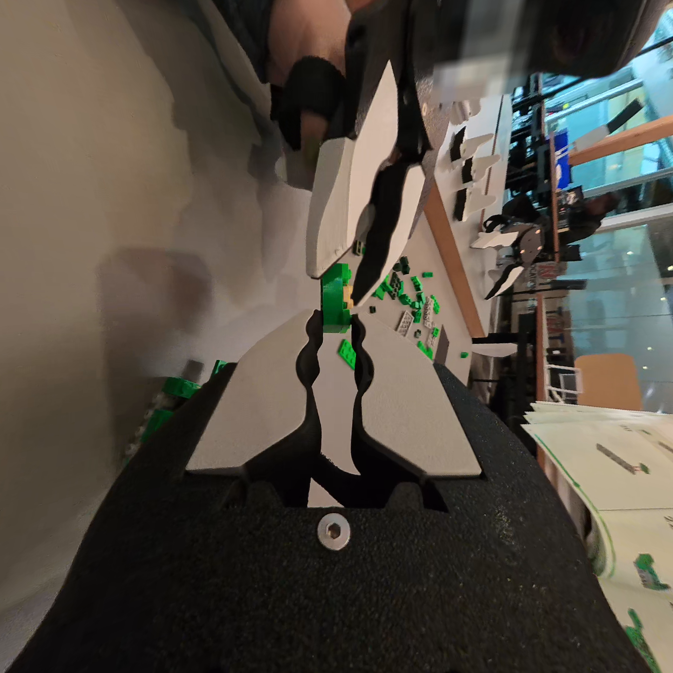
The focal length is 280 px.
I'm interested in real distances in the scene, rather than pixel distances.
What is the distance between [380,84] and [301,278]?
0.14 m

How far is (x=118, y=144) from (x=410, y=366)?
171 mm

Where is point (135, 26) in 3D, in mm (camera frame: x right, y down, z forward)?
(-102, -158, 144)

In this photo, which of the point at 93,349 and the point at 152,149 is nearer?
the point at 93,349

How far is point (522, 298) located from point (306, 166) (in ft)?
18.35

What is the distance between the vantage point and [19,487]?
10.7 centimetres

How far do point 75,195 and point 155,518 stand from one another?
0.14 meters

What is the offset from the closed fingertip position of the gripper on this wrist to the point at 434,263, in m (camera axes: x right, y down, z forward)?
(0.164, -0.112, 0.327)

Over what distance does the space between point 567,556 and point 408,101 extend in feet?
0.59

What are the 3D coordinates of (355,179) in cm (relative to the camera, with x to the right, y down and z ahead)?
(0.8, -6.6, 12.0)

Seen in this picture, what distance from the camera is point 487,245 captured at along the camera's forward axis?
53.6 centimetres

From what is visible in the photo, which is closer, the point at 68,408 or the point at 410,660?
the point at 410,660

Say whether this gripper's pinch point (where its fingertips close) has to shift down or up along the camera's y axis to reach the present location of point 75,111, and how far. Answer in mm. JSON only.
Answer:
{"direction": "up", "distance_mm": 89}

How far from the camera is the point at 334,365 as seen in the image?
25.8 cm

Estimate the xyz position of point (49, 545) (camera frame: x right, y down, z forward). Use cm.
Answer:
(-11.5, 8.4, 11.3)

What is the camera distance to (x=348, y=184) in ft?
0.39

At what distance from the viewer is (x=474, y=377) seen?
3241 millimetres

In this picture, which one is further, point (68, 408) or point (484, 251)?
point (484, 251)

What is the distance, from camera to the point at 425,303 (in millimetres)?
434

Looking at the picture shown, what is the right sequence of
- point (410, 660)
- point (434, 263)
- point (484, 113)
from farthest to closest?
point (484, 113) > point (434, 263) > point (410, 660)

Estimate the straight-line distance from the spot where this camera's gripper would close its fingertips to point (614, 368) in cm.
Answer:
200.1

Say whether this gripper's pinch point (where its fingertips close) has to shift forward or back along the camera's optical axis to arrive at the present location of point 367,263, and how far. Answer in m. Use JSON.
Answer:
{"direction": "forward", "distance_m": 0.022}

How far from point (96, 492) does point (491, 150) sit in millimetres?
1034

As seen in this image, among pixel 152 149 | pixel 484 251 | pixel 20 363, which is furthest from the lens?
pixel 484 251

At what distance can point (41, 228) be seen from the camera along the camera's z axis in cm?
11.5

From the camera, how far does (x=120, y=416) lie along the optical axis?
13.3 cm

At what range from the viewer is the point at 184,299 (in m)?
0.16
